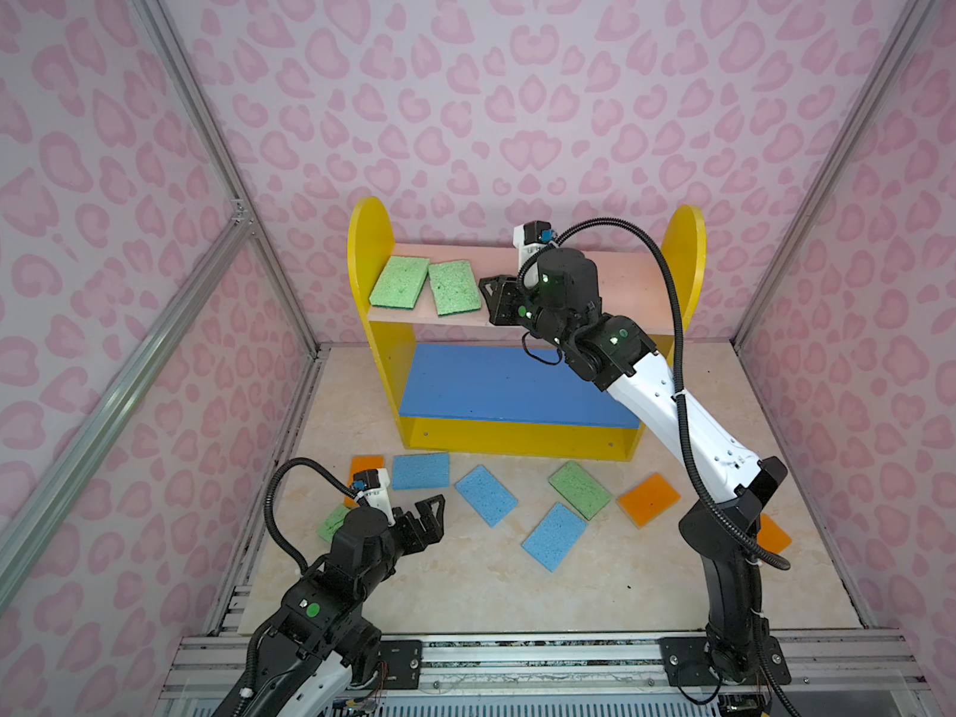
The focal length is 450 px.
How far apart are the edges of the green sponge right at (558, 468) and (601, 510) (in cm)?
12.2
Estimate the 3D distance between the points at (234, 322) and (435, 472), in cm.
53.0
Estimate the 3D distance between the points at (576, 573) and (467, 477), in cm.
29.3
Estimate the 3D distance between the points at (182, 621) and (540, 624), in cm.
62.6
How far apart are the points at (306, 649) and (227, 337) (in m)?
0.663
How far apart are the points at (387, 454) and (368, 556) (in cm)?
43.8
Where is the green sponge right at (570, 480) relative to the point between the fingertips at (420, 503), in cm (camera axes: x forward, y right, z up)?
16.6, 28.8, 0.5
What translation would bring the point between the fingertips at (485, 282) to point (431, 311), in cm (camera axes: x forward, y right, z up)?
0.2, -8.7, -4.5
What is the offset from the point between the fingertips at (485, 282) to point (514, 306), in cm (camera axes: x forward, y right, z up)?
-8.8, 4.3, -5.2
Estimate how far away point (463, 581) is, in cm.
83.9
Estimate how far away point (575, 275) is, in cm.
49.9
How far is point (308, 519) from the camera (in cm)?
91.2
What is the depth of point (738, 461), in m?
0.492
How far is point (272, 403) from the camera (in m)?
1.092
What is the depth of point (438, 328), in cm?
123.6
